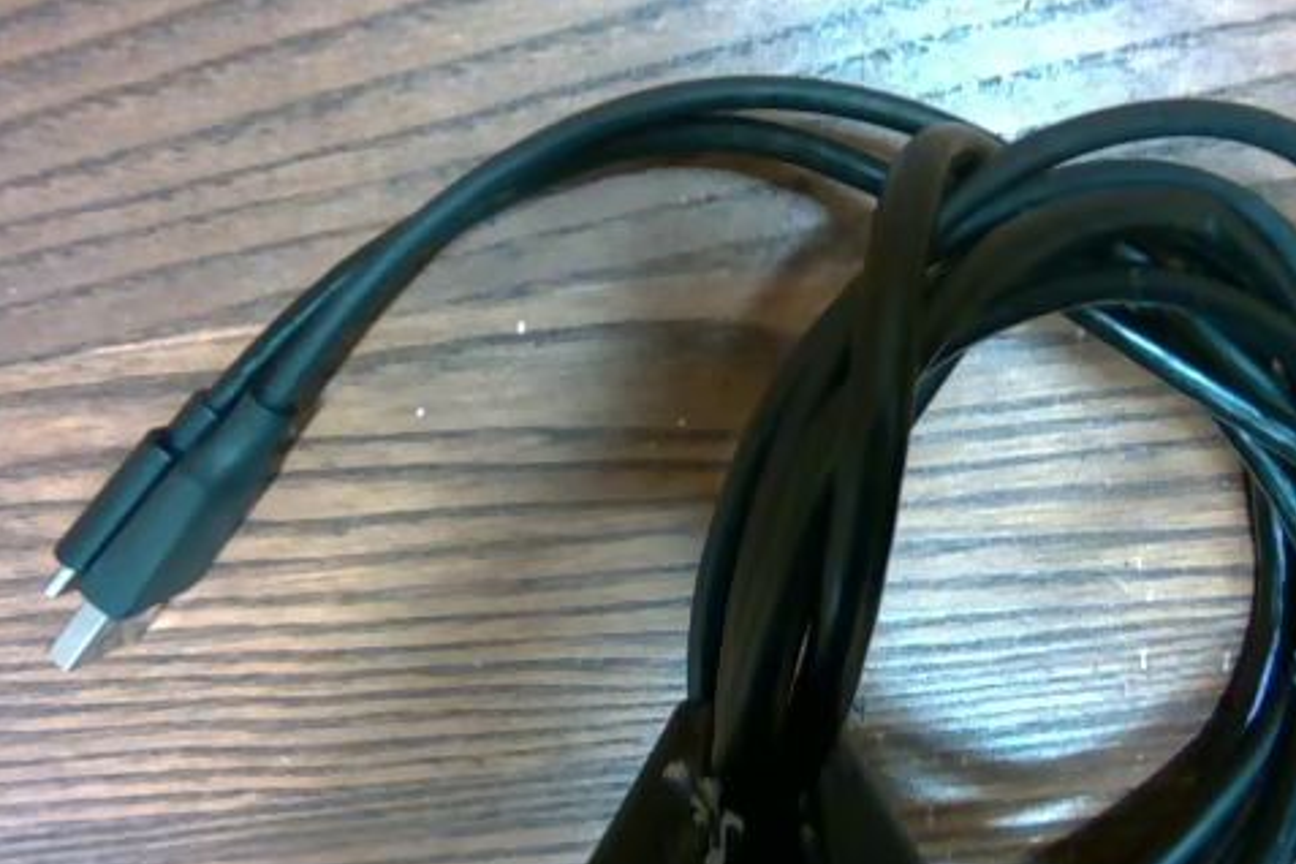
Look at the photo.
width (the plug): 1.8 cm
